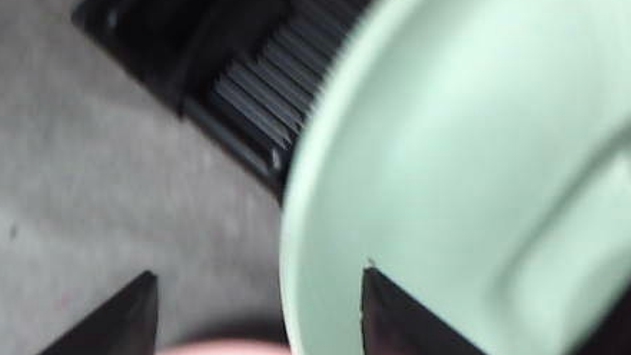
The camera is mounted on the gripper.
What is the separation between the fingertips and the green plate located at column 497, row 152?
~14.8 cm.
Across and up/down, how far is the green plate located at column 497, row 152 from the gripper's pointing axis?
Right by 8.9 cm; down by 2.0 cm.
